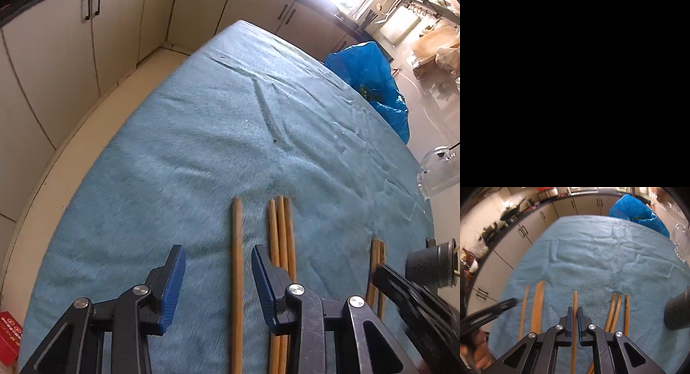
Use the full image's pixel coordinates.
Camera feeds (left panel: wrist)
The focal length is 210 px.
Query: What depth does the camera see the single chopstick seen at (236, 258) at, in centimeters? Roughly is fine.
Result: 14 centimeters
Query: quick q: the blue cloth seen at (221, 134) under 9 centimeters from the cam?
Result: no
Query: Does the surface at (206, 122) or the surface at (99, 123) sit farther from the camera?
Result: the surface at (99, 123)
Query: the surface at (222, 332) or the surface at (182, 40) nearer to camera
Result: the surface at (222, 332)
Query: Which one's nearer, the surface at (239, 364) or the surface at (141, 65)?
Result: the surface at (239, 364)
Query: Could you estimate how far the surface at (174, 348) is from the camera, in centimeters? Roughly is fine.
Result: 10 centimeters
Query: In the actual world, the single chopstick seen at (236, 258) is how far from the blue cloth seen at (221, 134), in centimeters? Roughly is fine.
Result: 11 centimeters
